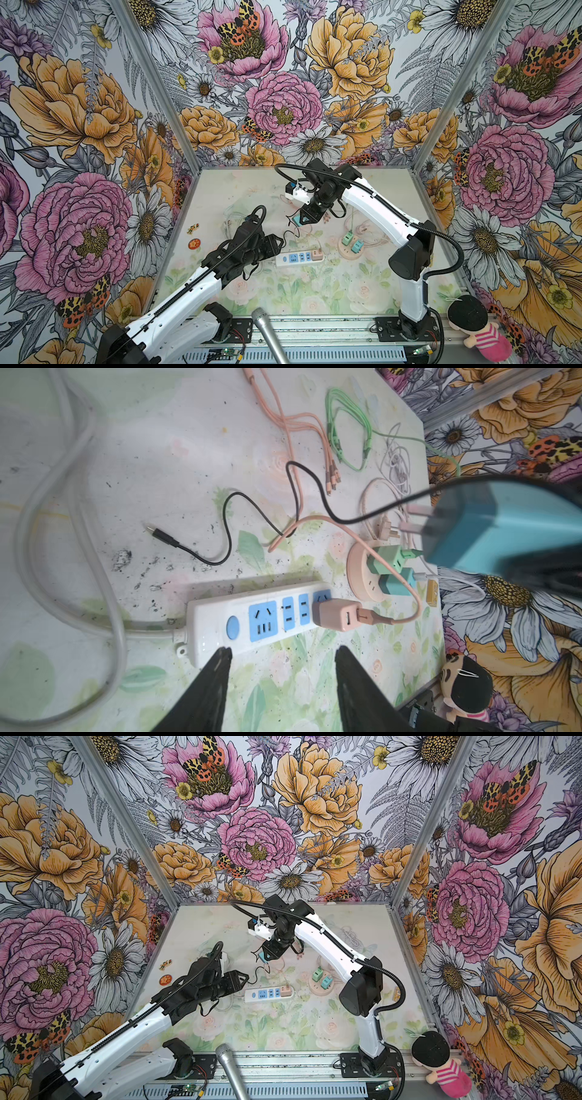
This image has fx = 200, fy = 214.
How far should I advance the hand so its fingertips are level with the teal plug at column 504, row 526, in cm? Approximately 1.6 centimetres.
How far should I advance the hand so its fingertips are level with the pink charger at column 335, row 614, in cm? Approximately 10.7 centimetres.
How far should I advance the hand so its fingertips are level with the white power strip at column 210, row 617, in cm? Approximately 7.5 centimetres.
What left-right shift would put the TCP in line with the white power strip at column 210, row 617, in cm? 6.3 centimetres to the left.
